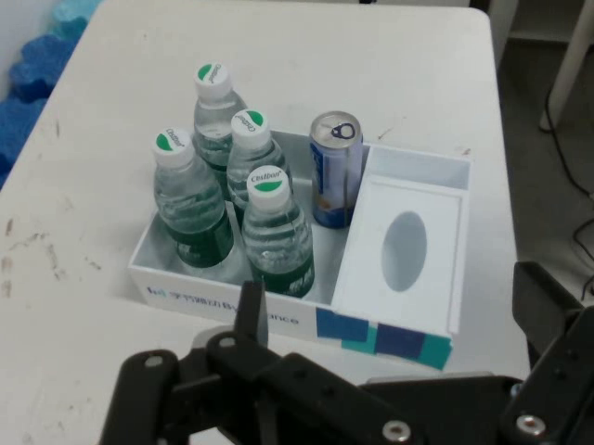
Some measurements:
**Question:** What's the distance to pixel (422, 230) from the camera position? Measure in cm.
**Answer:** 52.8 cm

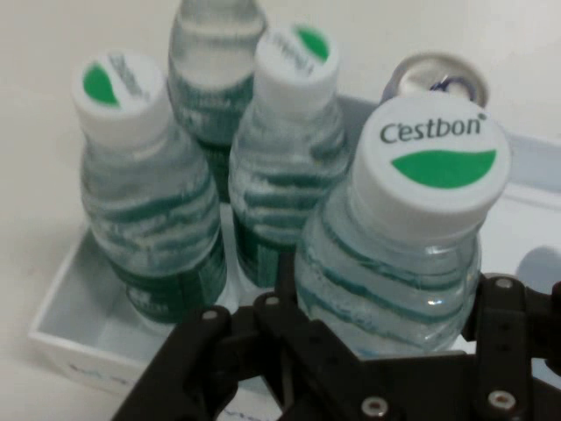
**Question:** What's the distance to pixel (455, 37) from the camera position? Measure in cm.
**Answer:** 49.2 cm

